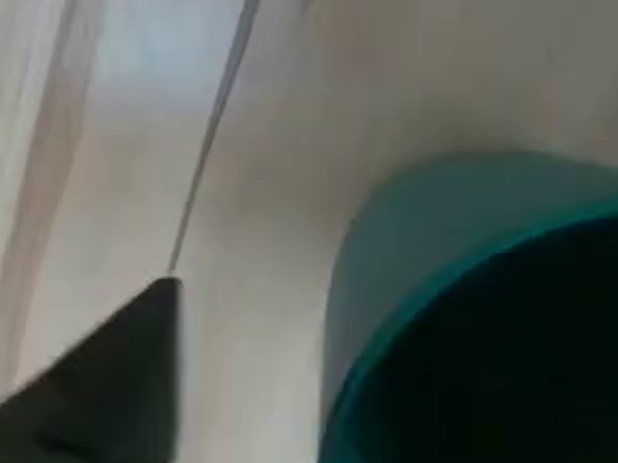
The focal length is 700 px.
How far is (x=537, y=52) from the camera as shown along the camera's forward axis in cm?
17.5

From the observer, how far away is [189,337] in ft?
0.629

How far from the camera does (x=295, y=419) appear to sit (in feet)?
0.653

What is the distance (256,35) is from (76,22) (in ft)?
0.150

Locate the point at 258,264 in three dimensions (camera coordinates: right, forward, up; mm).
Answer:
(-14, 187, -9)

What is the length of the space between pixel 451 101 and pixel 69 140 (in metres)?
0.098

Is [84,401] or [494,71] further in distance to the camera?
[494,71]

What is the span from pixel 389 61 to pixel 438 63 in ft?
0.040

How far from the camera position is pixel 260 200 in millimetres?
182

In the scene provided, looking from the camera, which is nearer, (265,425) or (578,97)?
(578,97)

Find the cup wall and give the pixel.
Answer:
(511, 215)

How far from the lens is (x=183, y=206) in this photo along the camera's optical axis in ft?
0.597

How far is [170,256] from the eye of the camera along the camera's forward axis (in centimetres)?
18.5

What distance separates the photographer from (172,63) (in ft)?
0.565

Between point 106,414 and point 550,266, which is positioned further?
point 550,266

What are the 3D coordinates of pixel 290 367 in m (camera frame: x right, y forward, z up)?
(-0.006, 0.195, -0.037)

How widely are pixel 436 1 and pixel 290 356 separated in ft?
0.327

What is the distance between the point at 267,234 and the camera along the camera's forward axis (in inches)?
7.28
